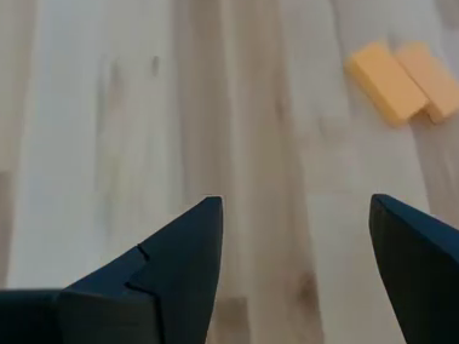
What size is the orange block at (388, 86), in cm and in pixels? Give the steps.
Actual span ≈ 5.9 cm
Opposite edges: (360, 51), (412, 115)
Apparent span = √((412 - 360)² + (115 - 51)²) = 82 px
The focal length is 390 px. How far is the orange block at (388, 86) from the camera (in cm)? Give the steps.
Depth = focal length × actual span / apparent span = 390 × 5.9 / 82 = 28.1 cm
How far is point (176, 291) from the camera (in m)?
0.067
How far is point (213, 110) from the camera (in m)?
0.269
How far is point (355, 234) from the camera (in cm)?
25.6
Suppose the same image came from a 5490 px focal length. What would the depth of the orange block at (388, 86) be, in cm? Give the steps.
Depth = focal length × actual span / apparent span = 5490 × 5.9 / 82 = 395.0 cm
